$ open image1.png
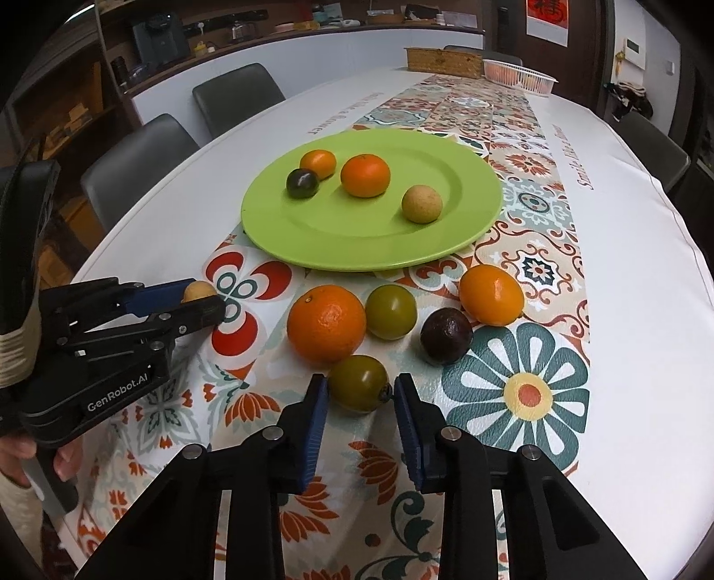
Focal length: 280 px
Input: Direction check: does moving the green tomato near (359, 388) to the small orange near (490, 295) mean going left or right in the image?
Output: Right.
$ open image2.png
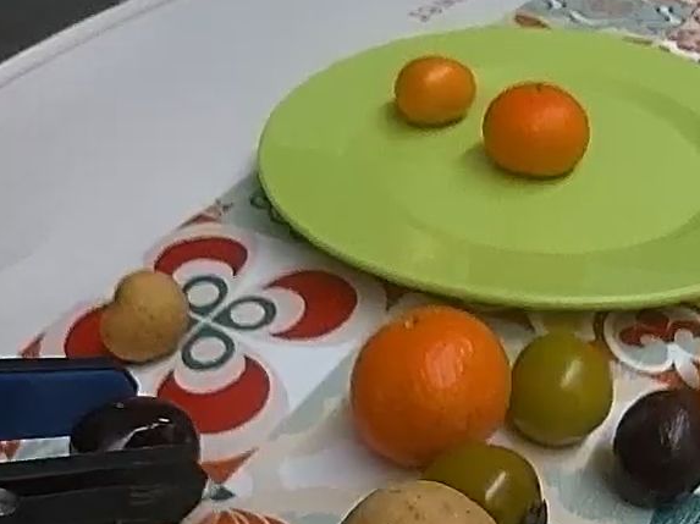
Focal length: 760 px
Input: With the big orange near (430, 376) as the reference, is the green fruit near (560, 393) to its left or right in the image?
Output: Right.
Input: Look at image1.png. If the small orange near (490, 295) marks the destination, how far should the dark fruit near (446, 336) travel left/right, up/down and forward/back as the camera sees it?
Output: 26 mm right, 20 mm up and 5 mm forward.
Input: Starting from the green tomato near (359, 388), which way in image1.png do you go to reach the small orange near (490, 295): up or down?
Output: Up.
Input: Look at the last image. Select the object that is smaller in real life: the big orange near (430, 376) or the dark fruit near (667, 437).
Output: The dark fruit.
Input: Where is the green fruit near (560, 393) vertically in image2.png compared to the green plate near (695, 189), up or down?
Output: Down.
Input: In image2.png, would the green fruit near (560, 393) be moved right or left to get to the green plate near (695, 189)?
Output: Right.
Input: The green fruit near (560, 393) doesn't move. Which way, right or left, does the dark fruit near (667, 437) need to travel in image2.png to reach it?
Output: Left.
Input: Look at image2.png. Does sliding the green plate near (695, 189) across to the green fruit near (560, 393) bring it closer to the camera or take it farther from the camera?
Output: Closer.
